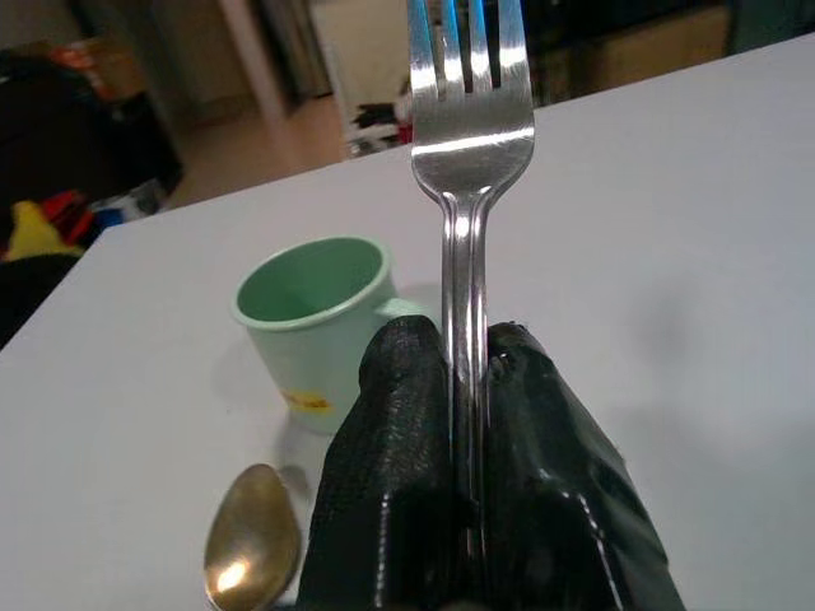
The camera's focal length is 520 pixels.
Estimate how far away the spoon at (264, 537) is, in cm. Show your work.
Physical size ≈ 4.3 cm
Opposite edges: (208, 537), (301, 537)
Size in pixels = 301 - 208 = 93 px
Depth = focal length * physical size / size in pixels = 520 * 4.3 / 93 = 24.0 cm
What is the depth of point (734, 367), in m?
0.269
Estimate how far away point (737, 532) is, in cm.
20.6
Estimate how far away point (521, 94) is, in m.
0.119
